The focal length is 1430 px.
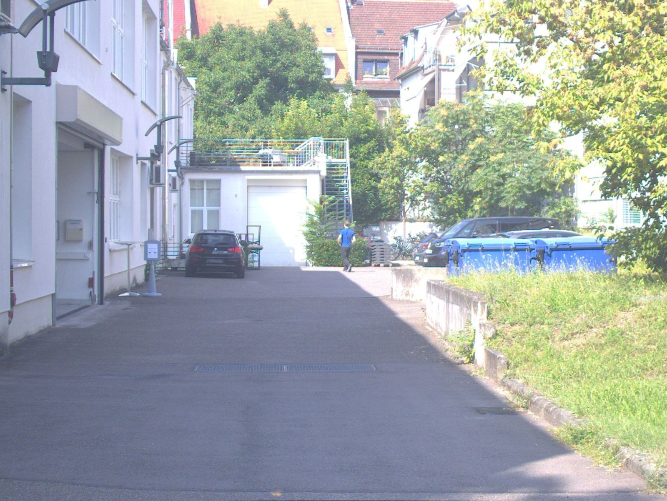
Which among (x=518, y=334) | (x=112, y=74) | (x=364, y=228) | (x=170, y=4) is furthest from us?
(x=364, y=228)

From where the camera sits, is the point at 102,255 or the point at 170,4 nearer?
the point at 102,255

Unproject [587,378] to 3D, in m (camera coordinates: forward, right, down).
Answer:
(13.92, 2.48, 1.24)

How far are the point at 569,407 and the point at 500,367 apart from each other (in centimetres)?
342

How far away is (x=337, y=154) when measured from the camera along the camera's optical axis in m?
58.3

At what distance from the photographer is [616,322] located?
15.7 metres

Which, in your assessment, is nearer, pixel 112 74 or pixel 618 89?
pixel 618 89

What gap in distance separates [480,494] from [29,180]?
12910 mm

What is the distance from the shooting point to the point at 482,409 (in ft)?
43.3

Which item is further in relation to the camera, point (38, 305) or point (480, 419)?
point (38, 305)

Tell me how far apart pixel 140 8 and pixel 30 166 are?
15.0 m

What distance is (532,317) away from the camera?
643 inches

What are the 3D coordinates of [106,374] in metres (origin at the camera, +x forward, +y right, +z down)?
(15.66, -2.48, 1.35)

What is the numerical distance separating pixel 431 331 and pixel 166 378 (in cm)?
668

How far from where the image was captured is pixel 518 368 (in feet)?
49.0

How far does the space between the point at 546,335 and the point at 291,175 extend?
42.9 metres

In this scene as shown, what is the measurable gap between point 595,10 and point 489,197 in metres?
46.4

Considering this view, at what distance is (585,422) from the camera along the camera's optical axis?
1113 cm

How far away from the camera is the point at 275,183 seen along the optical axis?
5882 centimetres

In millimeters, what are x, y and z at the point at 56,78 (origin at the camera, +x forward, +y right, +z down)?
(21113, -4091, -2525)

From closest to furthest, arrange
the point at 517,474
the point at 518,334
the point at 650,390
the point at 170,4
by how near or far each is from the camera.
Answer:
the point at 517,474
the point at 650,390
the point at 518,334
the point at 170,4

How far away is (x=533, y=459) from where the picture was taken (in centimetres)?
1005

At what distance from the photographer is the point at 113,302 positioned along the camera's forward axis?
28.7m
